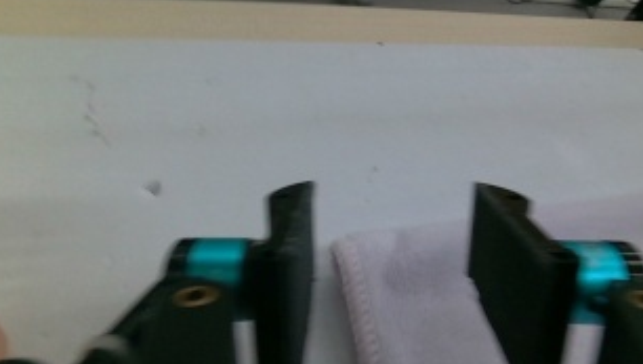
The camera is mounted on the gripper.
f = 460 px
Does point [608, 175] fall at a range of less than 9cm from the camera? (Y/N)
N
